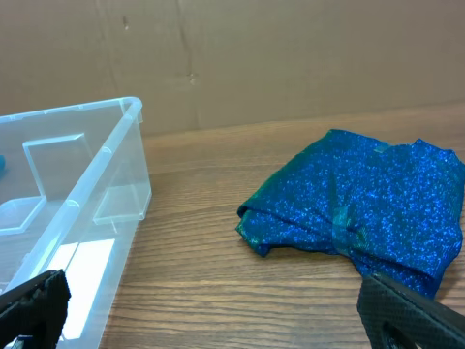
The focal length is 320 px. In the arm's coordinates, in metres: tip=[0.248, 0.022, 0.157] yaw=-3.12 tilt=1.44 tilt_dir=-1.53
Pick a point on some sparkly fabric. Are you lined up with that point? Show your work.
Sparkly fabric: at (361, 202)
Where the gripper would land, going straight down: below the picture
Offset right in the picture ≈ 0.132 m
Offset up in the picture ≈ 0.194 m
Picture right, in the arm's axes = (cos(yaw), sin(yaw)) = (cos(-3.12), sin(-3.12)) = (-1.000, -0.022)
Picture up, in the arm's axes = (-sin(yaw), cos(yaw)) = (0.022, -1.000)
Move = offset right · picture right + offset up · picture up = 0.132 · (-1.000, -0.022) + 0.194 · (0.022, -1.000) = (-0.128, -0.197) m
Goal = tip + move = (0.248, 0.022) + (-0.128, -0.197) = (0.120, -0.175) m
Length of the move = √((-0.128)² + (-0.197)²) = 0.235 m
Lined up (within 0.02 m)? 0.235 ≥ 0.02, so no
